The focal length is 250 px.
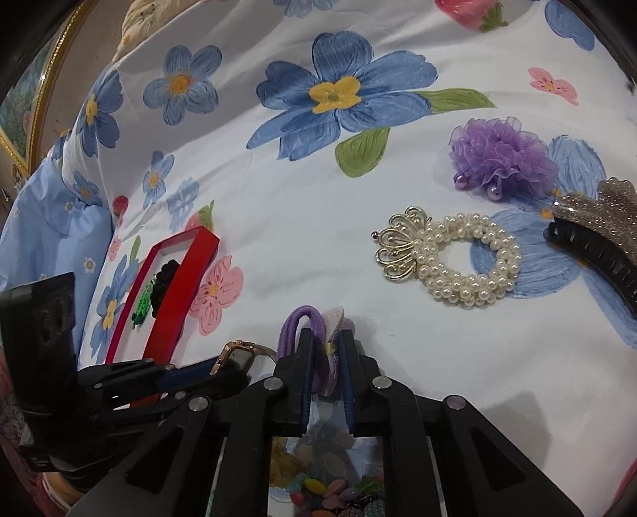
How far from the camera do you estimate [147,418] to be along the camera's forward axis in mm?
86

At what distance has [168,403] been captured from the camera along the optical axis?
0.103 meters

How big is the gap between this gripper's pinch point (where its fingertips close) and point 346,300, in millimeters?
28

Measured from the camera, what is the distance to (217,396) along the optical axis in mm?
129

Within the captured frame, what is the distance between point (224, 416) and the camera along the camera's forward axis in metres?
0.066

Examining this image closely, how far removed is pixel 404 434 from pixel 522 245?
11.9 cm

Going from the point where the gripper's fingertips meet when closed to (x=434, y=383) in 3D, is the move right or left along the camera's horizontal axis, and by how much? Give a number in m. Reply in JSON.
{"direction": "right", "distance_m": 0.051}

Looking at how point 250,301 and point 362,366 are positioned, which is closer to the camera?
point 362,366

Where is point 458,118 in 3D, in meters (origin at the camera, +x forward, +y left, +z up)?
(0.169, -0.126, 0.144)

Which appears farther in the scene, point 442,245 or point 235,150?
point 235,150

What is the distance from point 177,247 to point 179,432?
0.319 m

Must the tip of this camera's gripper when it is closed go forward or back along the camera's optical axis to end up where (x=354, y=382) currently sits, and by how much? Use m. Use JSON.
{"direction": "back", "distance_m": 0.049}

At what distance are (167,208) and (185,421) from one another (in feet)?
1.542

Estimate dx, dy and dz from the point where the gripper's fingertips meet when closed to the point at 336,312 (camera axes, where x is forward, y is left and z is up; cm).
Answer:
(0.5, -0.6, 1.4)

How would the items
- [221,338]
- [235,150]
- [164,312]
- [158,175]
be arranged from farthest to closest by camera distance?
[158,175] → [235,150] → [164,312] → [221,338]

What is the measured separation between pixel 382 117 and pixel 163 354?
1.097 ft

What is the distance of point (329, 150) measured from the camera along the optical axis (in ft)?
0.720

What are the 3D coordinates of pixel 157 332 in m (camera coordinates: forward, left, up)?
(0.193, 0.161, -0.058)

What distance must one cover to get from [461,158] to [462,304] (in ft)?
0.321

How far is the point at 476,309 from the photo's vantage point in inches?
4.11

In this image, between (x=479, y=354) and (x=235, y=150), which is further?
(x=235, y=150)

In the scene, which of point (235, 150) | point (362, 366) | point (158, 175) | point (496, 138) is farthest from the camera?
point (158, 175)

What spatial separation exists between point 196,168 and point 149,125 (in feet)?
0.576

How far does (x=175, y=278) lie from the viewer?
21.4cm

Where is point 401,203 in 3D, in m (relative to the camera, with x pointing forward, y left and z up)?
(0.160, -0.054, 0.049)

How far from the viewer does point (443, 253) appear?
125 mm

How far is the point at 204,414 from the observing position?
0.061 m
